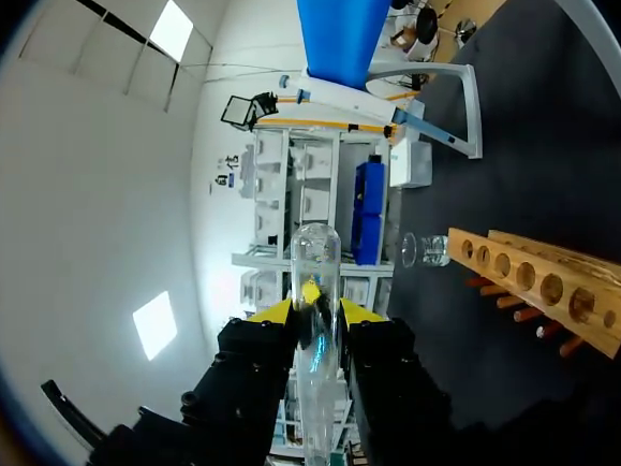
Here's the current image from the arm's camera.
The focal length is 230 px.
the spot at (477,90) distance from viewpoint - 0.23 m
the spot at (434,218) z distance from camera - 0.43 m
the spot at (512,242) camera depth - 0.19 m
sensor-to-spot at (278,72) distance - 2.10 m
